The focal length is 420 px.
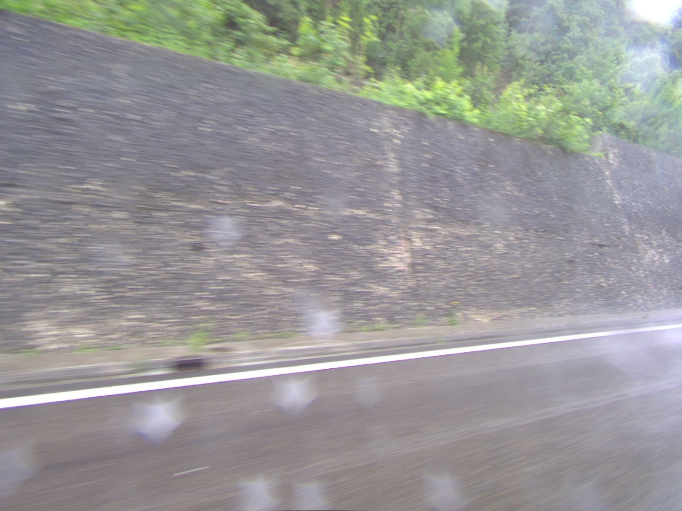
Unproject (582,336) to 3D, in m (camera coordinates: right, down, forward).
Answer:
(4.58, 1.48, 8.20)

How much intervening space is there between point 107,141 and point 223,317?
333cm

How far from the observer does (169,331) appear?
6352mm

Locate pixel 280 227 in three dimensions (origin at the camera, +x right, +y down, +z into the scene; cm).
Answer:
(-115, -50, 786)

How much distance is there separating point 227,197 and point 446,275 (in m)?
5.26

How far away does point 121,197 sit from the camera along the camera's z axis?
257 inches

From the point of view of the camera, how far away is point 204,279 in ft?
22.5

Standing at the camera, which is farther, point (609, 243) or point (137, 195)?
point (609, 243)

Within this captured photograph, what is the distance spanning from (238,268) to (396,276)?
11.3 feet

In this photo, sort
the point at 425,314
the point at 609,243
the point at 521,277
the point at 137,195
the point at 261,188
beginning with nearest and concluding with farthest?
1. the point at 137,195
2. the point at 261,188
3. the point at 425,314
4. the point at 521,277
5. the point at 609,243

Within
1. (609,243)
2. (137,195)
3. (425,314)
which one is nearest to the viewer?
(137,195)

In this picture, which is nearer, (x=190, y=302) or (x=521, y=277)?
(x=190, y=302)

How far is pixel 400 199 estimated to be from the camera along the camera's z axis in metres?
9.65

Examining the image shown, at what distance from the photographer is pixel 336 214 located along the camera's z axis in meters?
8.61

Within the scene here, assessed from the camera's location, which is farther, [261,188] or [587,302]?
[587,302]

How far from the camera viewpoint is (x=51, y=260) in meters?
5.85

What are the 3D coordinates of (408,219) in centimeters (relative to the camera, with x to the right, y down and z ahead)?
(153, -79, 962)

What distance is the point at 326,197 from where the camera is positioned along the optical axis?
8.60 metres

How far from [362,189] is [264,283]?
10.5ft

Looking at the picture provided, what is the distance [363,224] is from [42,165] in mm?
5731

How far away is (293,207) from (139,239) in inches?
112

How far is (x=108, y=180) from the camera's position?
21.2 feet

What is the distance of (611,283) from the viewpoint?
13.5 meters
